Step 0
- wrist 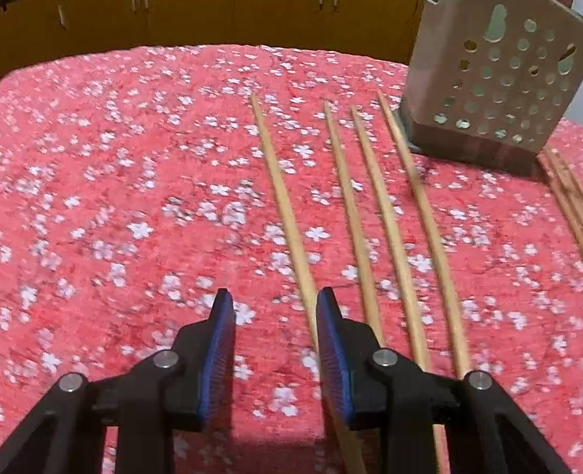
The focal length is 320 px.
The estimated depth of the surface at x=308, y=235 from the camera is 0.165 m.
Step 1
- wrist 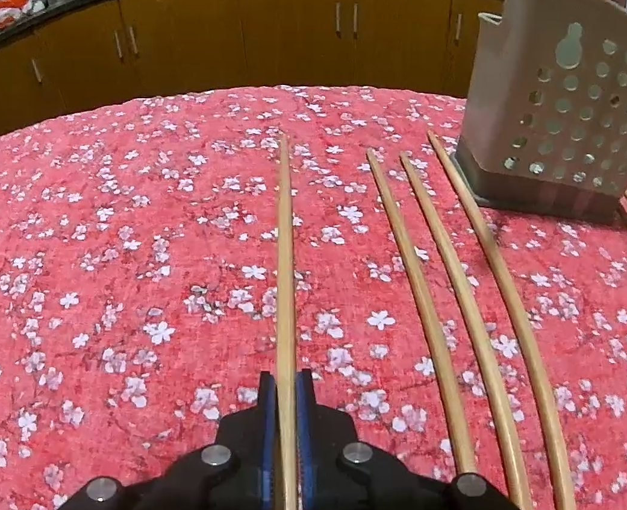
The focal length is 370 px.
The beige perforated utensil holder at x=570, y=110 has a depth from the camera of 0.155 m.
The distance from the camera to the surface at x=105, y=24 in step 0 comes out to 0.992 m.
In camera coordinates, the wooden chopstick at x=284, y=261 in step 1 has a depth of 0.167 m.
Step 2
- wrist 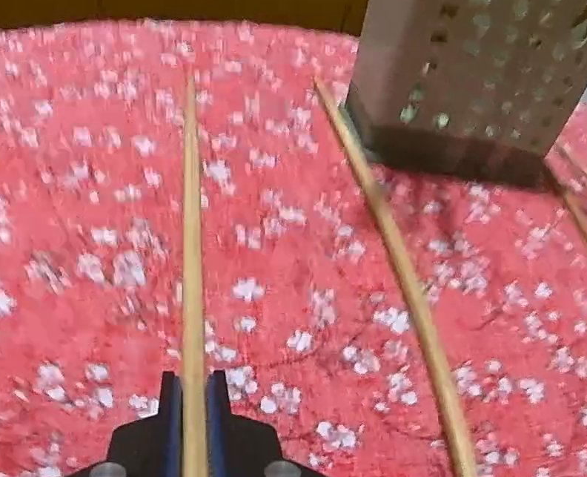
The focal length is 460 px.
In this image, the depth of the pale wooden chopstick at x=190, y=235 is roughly 0.165 m.
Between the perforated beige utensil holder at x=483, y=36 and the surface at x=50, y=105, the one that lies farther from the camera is the surface at x=50, y=105.
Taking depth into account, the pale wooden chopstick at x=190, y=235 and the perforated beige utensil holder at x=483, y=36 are 0.162 m apart.
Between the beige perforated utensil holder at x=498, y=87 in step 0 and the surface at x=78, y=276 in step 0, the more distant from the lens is the beige perforated utensil holder at x=498, y=87 in step 0.
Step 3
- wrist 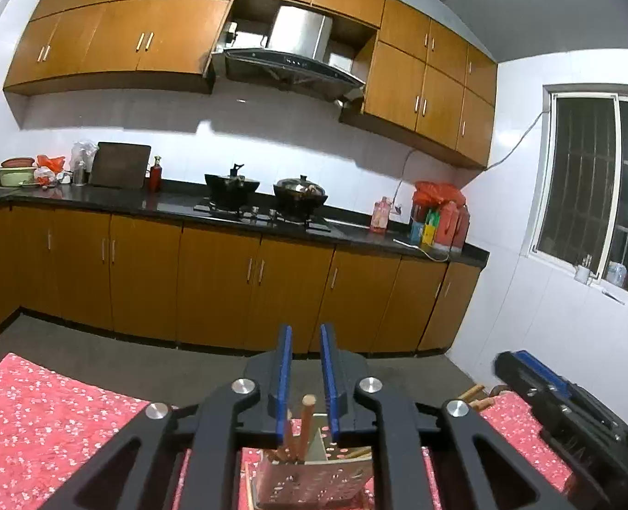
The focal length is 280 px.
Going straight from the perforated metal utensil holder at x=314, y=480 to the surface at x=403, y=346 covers 1.742 m.
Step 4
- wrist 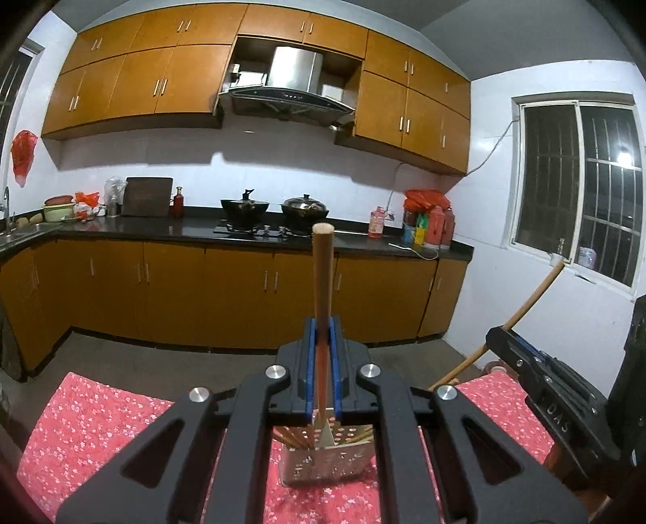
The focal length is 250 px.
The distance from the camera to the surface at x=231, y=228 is 1.468 m.
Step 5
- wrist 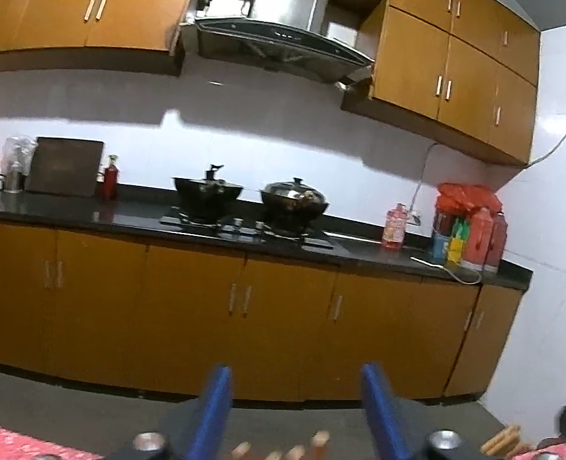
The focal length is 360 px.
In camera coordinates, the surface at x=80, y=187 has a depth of 1.667 m.
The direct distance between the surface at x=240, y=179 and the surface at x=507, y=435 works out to 1.791 m.
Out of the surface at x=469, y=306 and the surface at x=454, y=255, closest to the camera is the surface at x=469, y=306.
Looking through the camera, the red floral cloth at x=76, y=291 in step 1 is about 0.156 m away.
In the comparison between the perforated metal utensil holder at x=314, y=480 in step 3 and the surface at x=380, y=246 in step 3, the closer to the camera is the perforated metal utensil holder at x=314, y=480 in step 3.
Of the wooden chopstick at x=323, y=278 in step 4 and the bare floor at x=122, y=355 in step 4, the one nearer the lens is the wooden chopstick.
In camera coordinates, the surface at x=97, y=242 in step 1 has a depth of 0.180 m.
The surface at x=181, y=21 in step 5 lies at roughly 1.361 m from the camera.
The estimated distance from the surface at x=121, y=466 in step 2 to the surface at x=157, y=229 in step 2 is 0.115 m.
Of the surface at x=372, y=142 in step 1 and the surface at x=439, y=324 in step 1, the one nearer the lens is the surface at x=439, y=324 in step 1.
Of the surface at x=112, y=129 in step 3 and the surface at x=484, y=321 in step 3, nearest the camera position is the surface at x=112, y=129 in step 3.
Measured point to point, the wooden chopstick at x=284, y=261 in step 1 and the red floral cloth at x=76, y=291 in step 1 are 0.105 m apart.
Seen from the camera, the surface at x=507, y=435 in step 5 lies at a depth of 0.194 m.
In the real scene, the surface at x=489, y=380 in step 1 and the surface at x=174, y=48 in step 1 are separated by 1.361 m, point to point.
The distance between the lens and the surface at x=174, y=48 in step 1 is 1.097 m.
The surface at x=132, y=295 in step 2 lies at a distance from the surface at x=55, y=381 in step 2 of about 0.042 m.
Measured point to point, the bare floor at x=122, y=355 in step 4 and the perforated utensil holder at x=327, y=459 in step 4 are 1.581 m apart.
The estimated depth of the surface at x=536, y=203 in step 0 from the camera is 0.201 m.
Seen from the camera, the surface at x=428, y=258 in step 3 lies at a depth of 1.635 m.
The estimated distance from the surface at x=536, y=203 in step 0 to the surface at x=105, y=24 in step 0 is 1.547 m.
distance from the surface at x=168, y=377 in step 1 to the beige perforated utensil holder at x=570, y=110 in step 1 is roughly 0.236 m
